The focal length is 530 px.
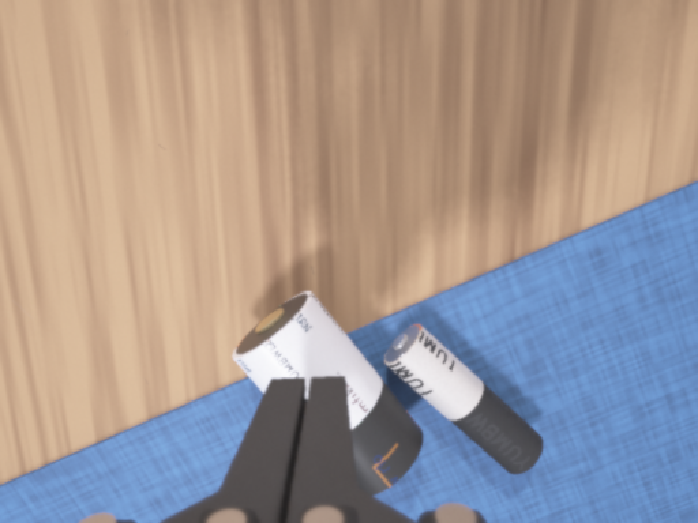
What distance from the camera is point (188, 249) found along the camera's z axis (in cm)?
14.7

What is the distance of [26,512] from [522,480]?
154 millimetres

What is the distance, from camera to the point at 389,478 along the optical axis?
134mm

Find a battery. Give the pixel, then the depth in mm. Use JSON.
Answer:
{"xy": [329, 352], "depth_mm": 130}

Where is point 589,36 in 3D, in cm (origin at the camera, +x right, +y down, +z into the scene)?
(6.1, -5.7, 13.5)

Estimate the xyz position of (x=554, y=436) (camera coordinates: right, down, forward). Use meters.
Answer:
(0.062, 0.053, 0.161)

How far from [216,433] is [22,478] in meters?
0.06

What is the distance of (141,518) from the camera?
166mm

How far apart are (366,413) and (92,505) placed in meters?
0.10

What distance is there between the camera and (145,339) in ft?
0.50

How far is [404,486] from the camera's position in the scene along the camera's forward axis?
16.5cm

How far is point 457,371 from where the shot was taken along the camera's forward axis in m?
0.14

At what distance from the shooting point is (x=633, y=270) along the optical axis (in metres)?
0.15

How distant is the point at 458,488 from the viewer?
165mm

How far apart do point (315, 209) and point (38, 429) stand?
107mm
